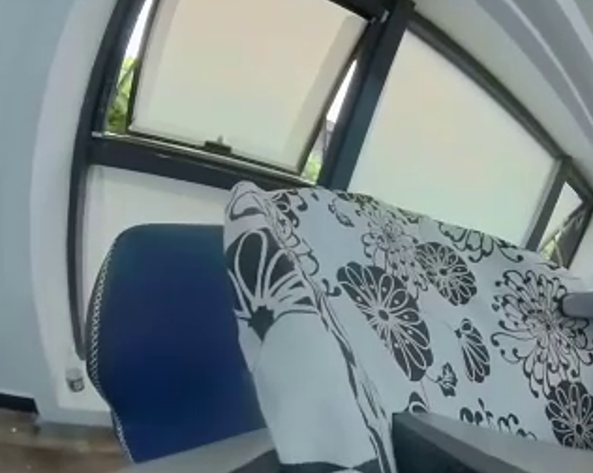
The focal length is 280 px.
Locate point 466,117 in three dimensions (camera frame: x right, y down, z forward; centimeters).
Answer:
(57.0, -44.2, 85.5)

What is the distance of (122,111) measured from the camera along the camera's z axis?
76.7cm

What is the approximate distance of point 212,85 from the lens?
31.35 inches

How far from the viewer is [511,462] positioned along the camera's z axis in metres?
0.05

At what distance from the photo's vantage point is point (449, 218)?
1011 millimetres

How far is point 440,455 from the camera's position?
0.07 metres

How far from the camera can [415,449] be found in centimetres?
7.8

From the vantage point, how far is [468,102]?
83.3 cm

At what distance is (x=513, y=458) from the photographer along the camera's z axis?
4.9cm

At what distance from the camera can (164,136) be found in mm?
828
